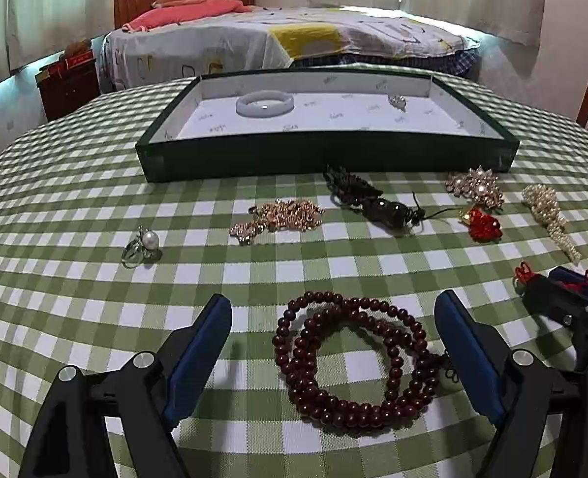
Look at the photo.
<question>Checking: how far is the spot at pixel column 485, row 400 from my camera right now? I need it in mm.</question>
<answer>about 61 mm</answer>
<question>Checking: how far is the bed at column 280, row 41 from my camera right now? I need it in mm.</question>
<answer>about 560 mm</answer>
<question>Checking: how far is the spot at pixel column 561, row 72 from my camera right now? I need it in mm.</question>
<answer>about 947 mm</answer>
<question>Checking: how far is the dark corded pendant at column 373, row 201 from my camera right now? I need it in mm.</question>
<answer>about 189 mm</answer>
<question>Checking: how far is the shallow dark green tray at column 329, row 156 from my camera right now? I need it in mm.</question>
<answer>about 218 mm</answer>
